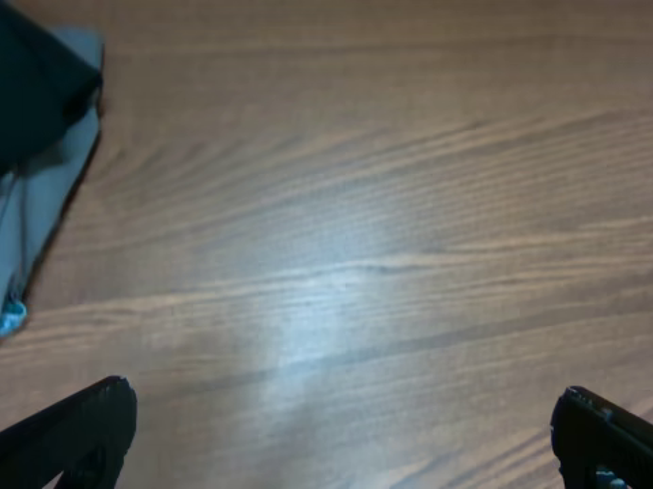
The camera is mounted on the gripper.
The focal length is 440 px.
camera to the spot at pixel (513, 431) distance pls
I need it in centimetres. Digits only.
35.4
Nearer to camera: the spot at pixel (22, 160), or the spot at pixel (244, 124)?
spot at pixel (22, 160)
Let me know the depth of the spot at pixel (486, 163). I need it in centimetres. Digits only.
41.5
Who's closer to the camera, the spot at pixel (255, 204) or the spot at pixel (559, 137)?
spot at pixel (255, 204)
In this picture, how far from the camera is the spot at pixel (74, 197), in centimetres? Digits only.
34.8
